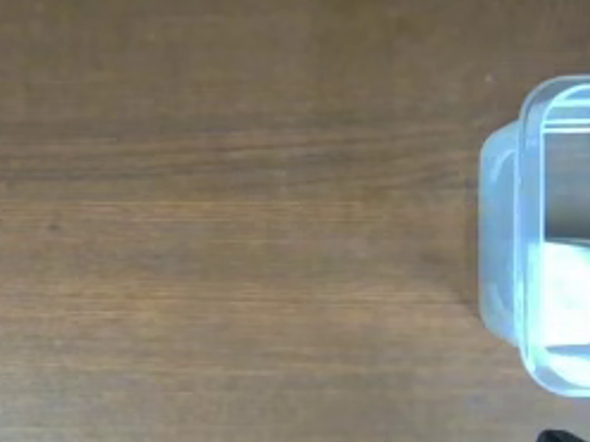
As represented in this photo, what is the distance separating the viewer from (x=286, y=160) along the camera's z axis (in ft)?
1.42

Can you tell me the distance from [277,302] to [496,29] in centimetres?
19.1

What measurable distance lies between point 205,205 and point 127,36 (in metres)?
0.11

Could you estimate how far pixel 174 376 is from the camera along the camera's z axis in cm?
42.8

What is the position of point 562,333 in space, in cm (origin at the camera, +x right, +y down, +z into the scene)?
(12.9, 5.5, 41.0)

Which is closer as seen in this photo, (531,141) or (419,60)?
(531,141)

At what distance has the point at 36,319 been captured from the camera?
422 millimetres

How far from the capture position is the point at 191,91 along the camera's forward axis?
0.43m

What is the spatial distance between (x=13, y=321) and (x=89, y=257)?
0.06 m

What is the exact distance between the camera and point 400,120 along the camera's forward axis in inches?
17.27

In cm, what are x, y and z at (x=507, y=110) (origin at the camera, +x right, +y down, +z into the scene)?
(11.2, -6.0, 44.3)

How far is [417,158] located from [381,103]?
1.40 inches

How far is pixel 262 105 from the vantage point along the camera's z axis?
1.422 ft

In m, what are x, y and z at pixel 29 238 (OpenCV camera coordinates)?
(-0.151, 0.010, 0.423)

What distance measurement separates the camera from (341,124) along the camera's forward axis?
43.6 centimetres

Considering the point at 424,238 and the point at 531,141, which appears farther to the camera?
the point at 424,238

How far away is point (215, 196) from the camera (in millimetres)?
431

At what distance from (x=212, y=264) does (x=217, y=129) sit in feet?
0.25

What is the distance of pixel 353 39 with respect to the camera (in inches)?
17.22

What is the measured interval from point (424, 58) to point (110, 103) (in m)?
0.17

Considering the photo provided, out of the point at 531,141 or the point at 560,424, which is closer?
the point at 531,141
